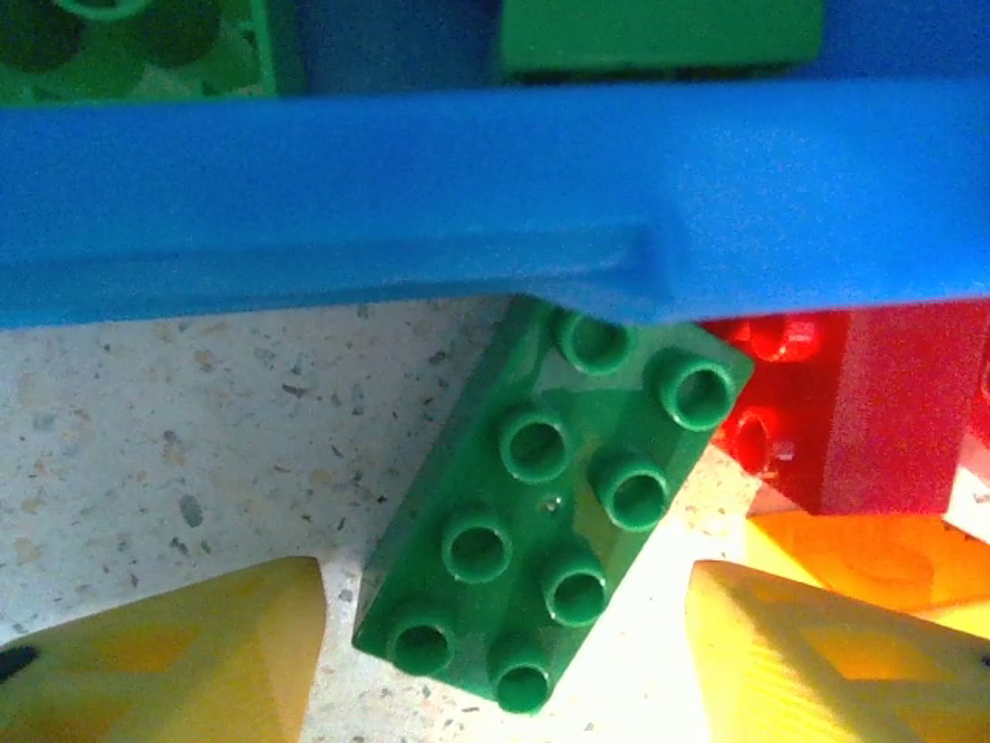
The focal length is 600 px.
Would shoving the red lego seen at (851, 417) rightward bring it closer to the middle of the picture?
No

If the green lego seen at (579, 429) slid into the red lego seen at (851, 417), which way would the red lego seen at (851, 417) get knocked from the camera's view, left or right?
Right

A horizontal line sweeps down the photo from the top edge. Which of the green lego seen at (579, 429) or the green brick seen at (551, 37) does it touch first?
The green brick

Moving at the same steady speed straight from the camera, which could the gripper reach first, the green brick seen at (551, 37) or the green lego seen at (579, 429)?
The green brick

